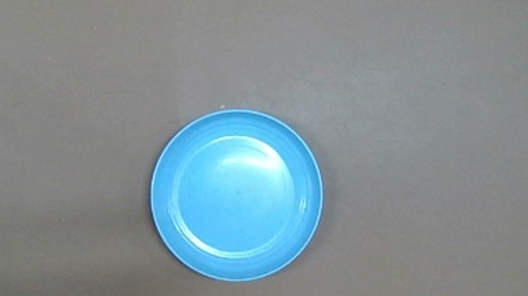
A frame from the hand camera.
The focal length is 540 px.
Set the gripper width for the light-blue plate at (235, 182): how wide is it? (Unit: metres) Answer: Looks like 0.195 metres.
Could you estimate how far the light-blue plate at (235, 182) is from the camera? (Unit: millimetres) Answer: About 632 millimetres.
